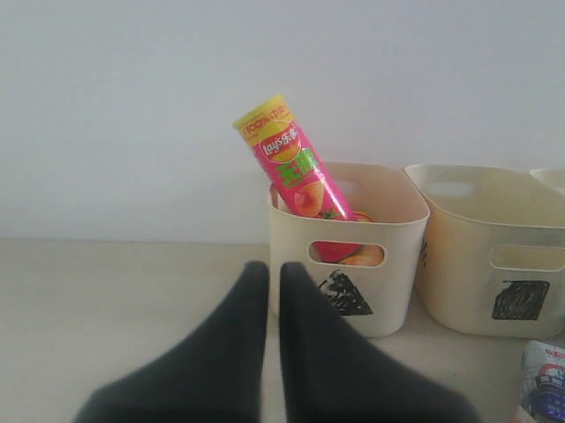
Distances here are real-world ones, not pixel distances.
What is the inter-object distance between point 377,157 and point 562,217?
0.811 feet

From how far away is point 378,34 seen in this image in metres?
0.596

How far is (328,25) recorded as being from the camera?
59.4cm

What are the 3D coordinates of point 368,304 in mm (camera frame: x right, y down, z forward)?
(93, 120, 463)

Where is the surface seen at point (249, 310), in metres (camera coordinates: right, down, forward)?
(-0.006, 0.024, 0.086)

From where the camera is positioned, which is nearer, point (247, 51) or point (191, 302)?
point (191, 302)

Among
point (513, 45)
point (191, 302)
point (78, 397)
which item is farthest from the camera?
point (513, 45)

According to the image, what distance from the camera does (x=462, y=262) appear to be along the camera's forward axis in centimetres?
46.0

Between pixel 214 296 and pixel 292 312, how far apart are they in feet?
1.609

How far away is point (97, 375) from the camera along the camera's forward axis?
16.53 inches

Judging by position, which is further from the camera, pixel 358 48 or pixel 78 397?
pixel 358 48

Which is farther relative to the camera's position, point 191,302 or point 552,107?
point 552,107

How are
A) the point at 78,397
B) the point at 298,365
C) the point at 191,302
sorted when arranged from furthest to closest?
the point at 191,302, the point at 78,397, the point at 298,365

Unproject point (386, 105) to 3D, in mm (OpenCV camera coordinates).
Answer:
(153, -126, 631)

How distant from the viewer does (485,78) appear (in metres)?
0.615

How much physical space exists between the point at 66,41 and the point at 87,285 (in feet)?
1.104

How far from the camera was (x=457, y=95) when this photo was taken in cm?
62.4

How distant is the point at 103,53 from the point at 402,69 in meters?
0.418

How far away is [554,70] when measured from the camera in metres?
0.608

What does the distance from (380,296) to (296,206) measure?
0.138m

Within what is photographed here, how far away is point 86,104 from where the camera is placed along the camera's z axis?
0.634 metres

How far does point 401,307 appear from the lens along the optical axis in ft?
1.565

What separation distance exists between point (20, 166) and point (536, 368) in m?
0.704
